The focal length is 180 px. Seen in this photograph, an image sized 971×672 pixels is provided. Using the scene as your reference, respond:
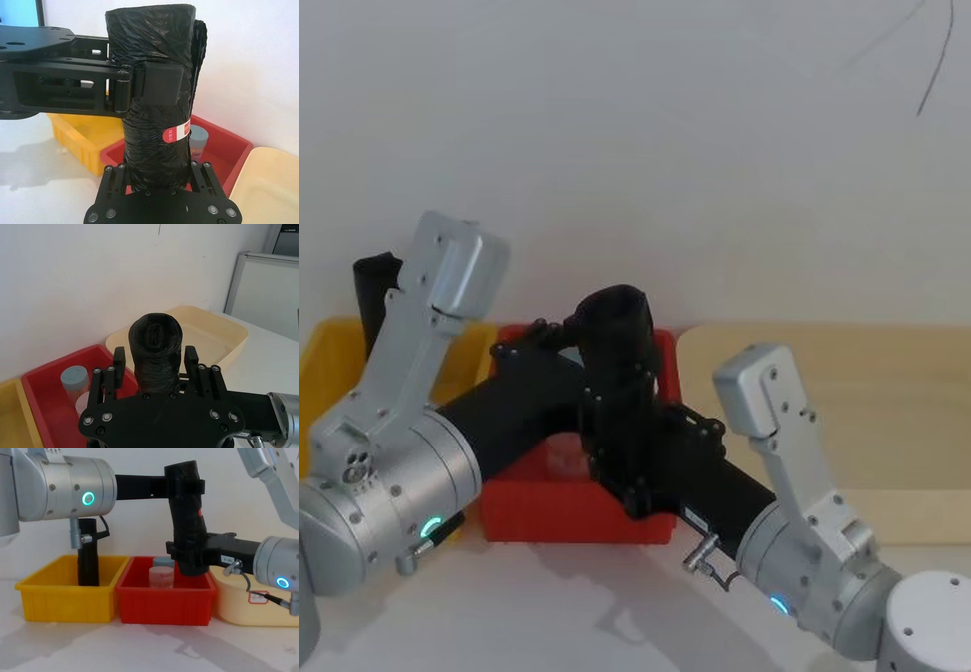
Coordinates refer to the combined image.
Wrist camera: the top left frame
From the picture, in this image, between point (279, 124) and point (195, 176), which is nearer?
point (195, 176)

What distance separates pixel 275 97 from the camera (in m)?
0.324

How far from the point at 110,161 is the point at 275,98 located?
302mm

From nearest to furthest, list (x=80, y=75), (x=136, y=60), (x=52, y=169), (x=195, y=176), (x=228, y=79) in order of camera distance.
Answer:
(x=80, y=75), (x=136, y=60), (x=195, y=176), (x=52, y=169), (x=228, y=79)

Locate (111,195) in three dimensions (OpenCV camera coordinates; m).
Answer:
(-0.026, 0.056, 0.122)

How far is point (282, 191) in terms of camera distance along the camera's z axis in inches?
13.34

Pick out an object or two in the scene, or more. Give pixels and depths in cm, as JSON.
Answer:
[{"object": "garbage bag", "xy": [149, 46], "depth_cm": 9.3}, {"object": "red-and-white sticker", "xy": [176, 133], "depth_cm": 11.8}]

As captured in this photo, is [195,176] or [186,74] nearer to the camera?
[186,74]

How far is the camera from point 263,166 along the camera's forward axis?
13.64 inches

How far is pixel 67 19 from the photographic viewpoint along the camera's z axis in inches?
24.93

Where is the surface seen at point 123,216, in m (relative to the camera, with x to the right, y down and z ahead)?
(-0.015, 0.058, 0.101)

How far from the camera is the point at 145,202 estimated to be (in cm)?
10.9

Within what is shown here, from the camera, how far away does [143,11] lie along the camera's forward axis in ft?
0.283

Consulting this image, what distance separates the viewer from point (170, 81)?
0.096m

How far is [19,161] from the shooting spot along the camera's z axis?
324 mm

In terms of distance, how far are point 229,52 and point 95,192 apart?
34.6cm

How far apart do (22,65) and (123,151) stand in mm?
253

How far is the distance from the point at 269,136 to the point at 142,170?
317mm
